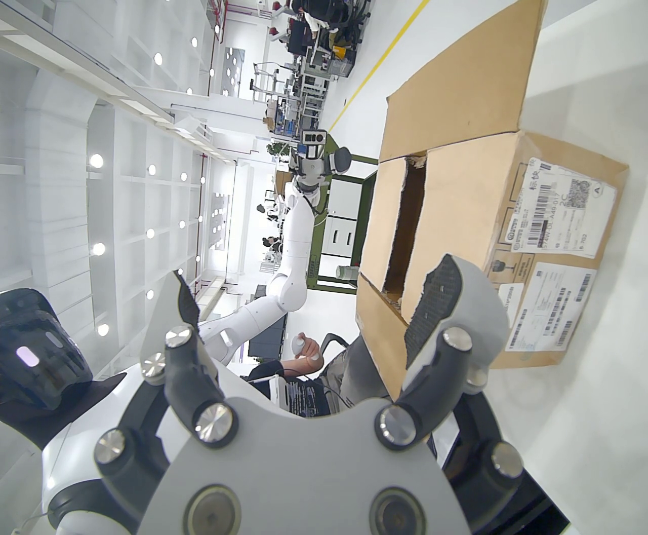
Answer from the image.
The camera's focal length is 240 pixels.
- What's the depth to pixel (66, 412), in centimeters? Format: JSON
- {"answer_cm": 35.4}
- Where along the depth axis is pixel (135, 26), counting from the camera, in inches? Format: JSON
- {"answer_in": 154.5}
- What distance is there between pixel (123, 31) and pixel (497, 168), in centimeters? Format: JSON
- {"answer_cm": 615.0}
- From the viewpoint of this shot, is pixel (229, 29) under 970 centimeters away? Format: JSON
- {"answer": true}
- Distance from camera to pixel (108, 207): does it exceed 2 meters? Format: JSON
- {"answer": true}
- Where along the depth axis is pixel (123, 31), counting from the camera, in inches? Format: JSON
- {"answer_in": 146.2}
